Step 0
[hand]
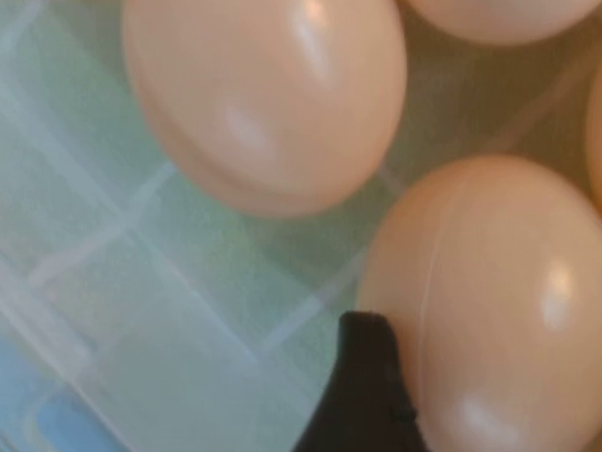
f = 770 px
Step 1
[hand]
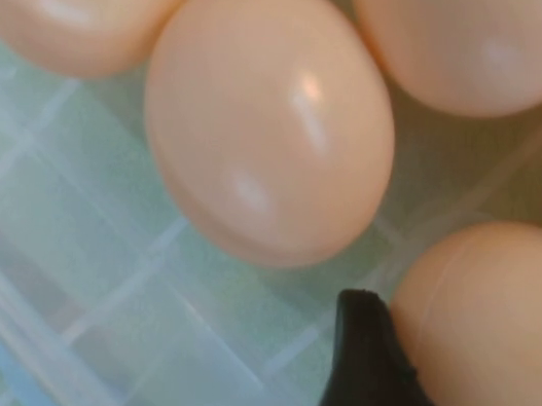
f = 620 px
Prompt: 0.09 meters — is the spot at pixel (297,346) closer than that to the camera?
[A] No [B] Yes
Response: [A]

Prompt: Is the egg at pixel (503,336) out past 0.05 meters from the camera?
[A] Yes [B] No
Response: [A]

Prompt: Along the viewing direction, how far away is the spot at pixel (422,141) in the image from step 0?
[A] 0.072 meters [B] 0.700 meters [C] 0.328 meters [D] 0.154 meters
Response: [D]

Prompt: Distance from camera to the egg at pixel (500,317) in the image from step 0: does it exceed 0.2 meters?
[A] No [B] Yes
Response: [A]

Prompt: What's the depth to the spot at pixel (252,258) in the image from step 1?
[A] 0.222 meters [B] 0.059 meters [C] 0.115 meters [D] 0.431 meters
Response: [C]

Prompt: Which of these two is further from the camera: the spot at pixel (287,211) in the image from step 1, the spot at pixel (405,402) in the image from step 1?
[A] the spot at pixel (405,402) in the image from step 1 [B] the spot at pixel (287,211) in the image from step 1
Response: [B]

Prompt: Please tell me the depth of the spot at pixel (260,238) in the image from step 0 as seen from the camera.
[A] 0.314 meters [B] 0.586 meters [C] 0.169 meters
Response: [C]

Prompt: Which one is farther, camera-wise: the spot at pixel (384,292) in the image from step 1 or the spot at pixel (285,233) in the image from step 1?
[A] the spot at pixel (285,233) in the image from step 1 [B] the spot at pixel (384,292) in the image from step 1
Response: [B]

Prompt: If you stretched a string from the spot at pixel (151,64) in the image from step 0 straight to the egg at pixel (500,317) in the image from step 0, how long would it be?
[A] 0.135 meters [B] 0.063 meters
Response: [B]

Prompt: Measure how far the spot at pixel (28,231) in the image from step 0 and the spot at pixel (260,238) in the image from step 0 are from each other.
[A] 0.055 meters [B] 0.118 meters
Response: [A]

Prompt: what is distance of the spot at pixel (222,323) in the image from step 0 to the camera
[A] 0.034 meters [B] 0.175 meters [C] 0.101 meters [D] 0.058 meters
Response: [B]

